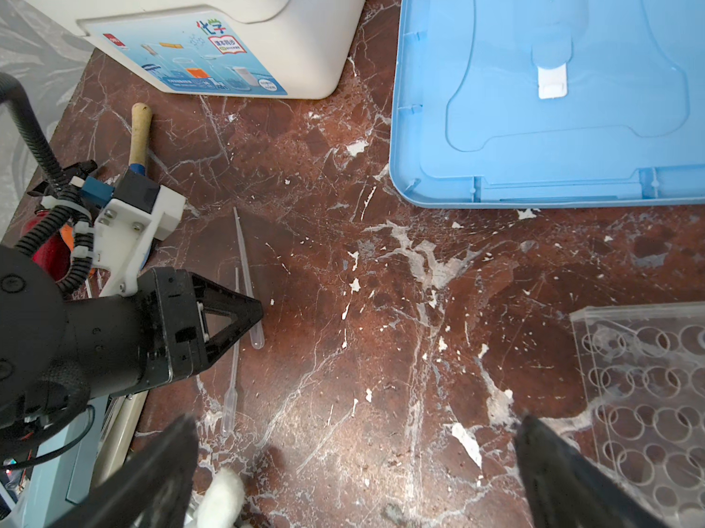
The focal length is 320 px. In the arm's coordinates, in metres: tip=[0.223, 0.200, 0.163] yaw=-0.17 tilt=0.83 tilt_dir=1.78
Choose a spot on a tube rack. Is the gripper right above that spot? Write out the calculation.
Tube rack: pixel (675, 393)
Spot straight below the gripper: (429, 382)
Error right in the picture ~ 0.141 m
Error up in the picture ~ -0.002 m
Picture right, in the arm's axes = (cos(yaw), sin(yaw)) = (cos(-0.17), sin(-0.17)) = (0.986, -0.169)
Picture up, in the arm's axes = (-sin(yaw), cos(yaw)) = (0.169, 0.986)
Move = error right * picture right + error up * picture up = 0.141 * (0.986, -0.169) + (-0.002) * (0.169, 0.986) = (0.139, -0.026) m
New position = tip + move = (0.223, 0.200) + (0.139, -0.026) = (0.362, 0.174) m
Length of the move = sqrt(0.139**2 + (-0.026)**2) = 0.141 m
Lined up (within 0.02 m)? 0.141 >= 0.02, so no
